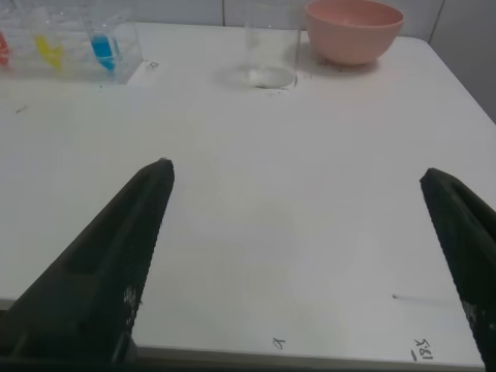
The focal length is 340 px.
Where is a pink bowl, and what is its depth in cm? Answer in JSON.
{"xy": [348, 44], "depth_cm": 46.8}
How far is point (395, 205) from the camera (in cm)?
30.4
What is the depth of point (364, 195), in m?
0.311
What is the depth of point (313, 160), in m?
0.347
